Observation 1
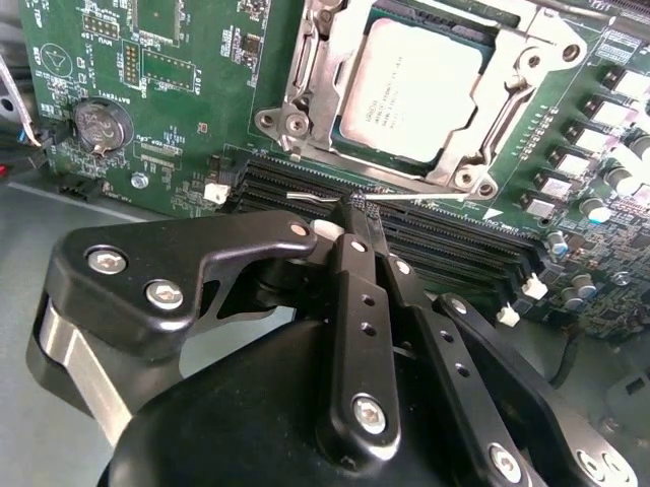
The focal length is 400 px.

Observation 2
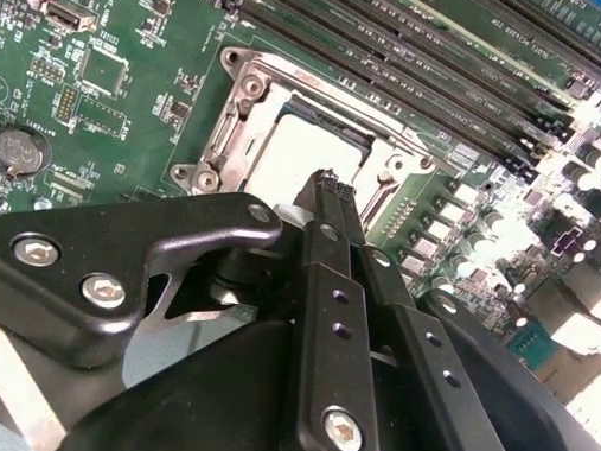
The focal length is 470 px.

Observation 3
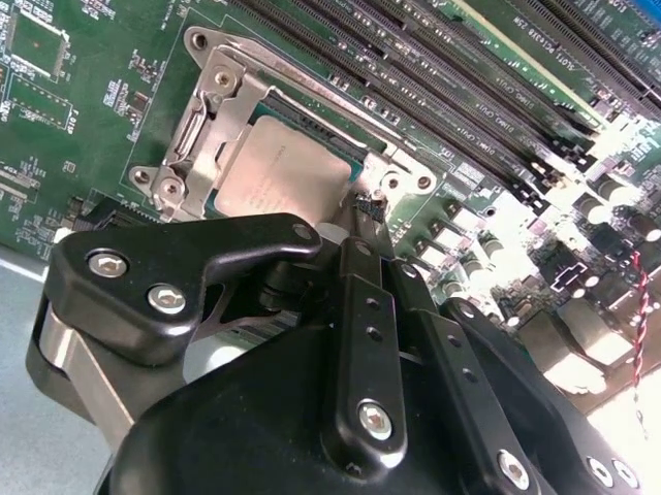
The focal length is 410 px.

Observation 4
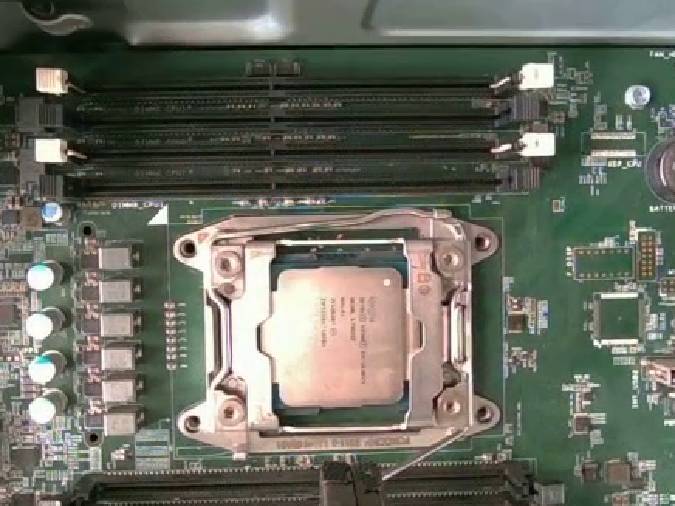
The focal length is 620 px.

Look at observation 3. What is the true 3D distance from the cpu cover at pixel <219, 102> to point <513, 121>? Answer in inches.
About 4.1 inches, straight-line.
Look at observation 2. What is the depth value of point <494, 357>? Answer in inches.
About 4.2 inches.
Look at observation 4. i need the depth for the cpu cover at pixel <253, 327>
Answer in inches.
It's about 7.4 inches away.
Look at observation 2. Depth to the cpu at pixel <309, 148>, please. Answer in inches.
I'd say 7.8 inches.
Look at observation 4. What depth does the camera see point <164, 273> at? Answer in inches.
Maybe 7.6 inches.
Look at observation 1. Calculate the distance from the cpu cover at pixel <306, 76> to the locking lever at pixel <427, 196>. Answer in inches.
Estimated: 2.7 inches.
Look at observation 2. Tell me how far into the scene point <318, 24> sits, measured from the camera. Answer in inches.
It's about 7.1 inches away.
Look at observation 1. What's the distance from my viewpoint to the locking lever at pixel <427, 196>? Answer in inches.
About 6.7 inches.
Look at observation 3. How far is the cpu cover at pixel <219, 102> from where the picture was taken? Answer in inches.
The camera is 5.5 inches from the cpu cover at pixel <219, 102>.
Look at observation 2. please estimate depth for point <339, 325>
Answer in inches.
Looks like 3.4 inches.
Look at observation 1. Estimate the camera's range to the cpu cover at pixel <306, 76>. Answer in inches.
I'd say 5.6 inches.
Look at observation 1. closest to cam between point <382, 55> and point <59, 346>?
It's point <59, 346>.
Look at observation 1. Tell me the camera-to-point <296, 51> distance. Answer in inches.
Close to 5.4 inches.
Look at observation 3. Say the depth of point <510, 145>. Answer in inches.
Looks like 5.9 inches.
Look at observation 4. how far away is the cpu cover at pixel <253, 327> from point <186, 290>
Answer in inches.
It comes to 1.0 inches.
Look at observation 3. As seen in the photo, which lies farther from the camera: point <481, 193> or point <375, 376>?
point <481, 193>
